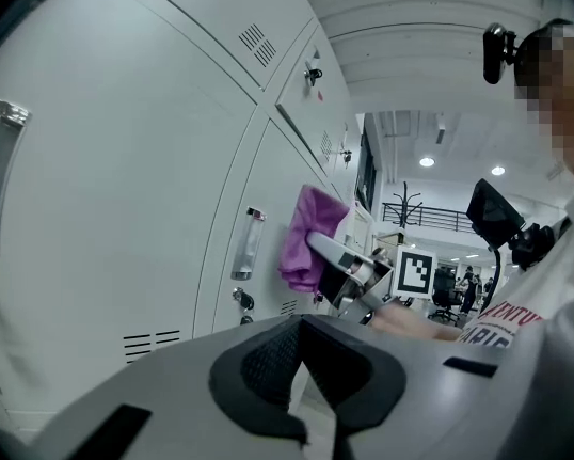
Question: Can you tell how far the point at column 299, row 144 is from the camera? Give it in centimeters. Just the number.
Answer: 31.3

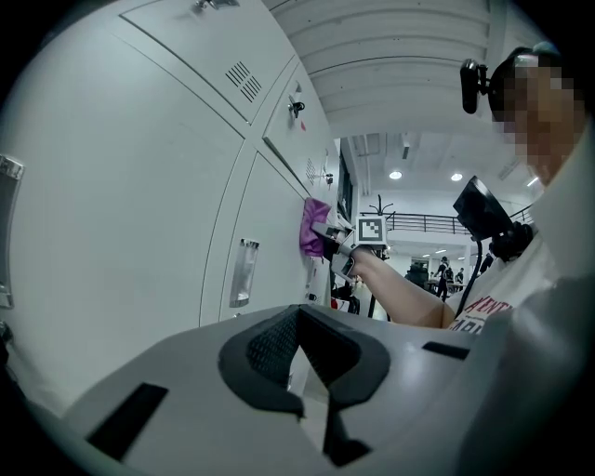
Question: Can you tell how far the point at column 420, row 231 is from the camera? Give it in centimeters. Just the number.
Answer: 493.9

